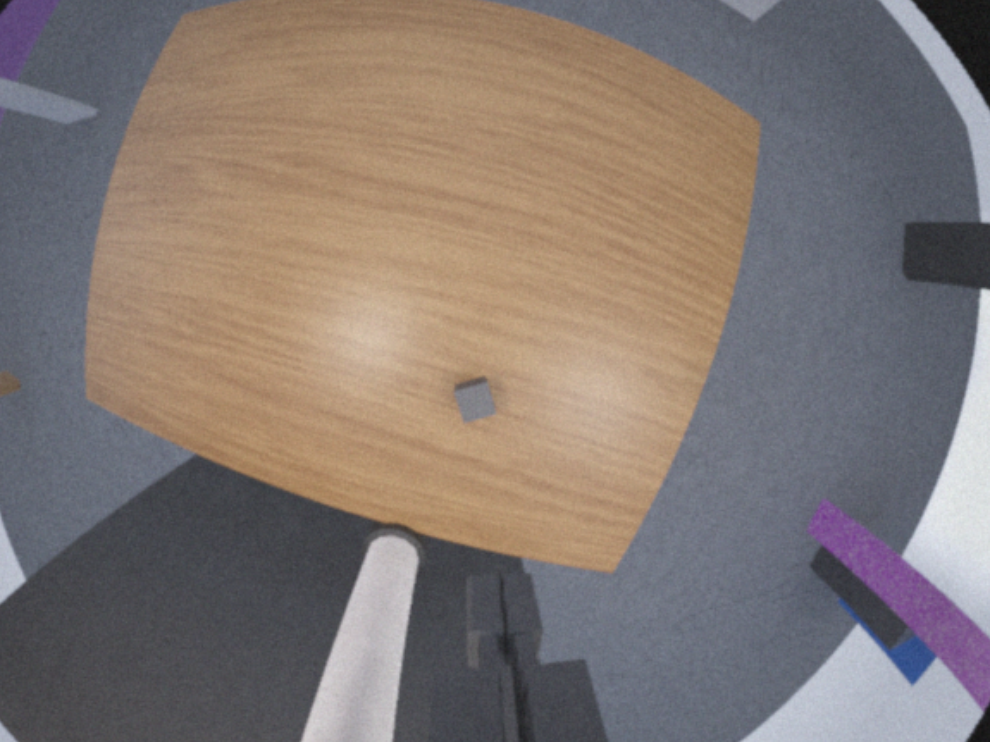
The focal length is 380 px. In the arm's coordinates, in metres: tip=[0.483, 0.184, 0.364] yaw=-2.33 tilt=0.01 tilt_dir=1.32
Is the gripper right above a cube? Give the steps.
Cube: at (474, 400)
Spot straight below the gripper: (479, 390)
Offset right in the picture ≈ -0.005 m
Offset up in the picture ≈ -0.010 m
Picture right, in the arm's axes = (cos(yaw), sin(yaw)) = (cos(-2.33), sin(-2.33)) = (-0.688, -0.725)
Picture up, in the arm's axes = (-sin(yaw), cos(yaw)) = (0.725, -0.688)
Move = offset right * picture right + offset up * picture up = -0.005 * (-0.688, -0.725) + (-0.010) * (0.725, -0.688) = (-0.004, 0.011) m
New position = tip + move = (0.483, 0.184) + (-0.004, 0.011) = (0.479, 0.195) m
Distance to move = sqrt((-0.004)^2 + 0.011^2) = 0.012 m
Lined up (within 0.02 m)? 0.012 < 0.02, so yes
